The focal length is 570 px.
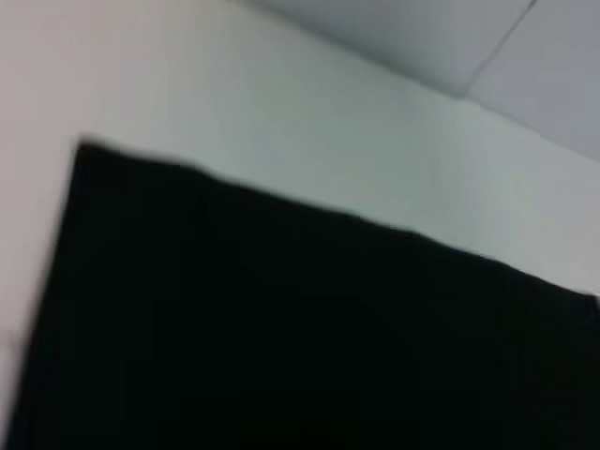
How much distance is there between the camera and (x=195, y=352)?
0.307 meters

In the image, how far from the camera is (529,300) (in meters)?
0.516

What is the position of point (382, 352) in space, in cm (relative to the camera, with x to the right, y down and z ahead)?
(5.9, 8.3, 38.0)

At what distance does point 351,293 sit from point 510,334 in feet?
0.500

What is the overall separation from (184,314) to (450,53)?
61.8 centimetres

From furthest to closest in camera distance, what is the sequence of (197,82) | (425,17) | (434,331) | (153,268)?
(425,17) → (197,82) → (434,331) → (153,268)

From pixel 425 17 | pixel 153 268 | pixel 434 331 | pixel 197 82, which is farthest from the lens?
pixel 425 17

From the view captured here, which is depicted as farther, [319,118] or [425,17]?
[425,17]

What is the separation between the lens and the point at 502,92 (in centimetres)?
83.9

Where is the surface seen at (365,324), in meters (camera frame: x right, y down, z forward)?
(0.049, 0.066, 0.391)

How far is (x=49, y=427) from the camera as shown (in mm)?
247

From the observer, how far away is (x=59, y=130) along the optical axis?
394mm

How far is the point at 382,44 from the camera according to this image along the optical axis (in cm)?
77.4

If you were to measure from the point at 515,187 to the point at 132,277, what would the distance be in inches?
20.67

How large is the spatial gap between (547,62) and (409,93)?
217 mm

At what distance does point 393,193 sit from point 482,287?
0.393ft

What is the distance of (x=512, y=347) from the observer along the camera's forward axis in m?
0.455

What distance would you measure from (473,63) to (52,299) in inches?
27.10

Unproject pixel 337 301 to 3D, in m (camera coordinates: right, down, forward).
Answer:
(0.031, 0.050, 0.395)

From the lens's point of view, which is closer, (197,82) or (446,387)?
(446,387)

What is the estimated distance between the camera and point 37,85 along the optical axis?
0.420 metres

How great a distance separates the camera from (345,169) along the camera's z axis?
1.766 feet

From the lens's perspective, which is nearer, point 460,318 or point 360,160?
point 460,318
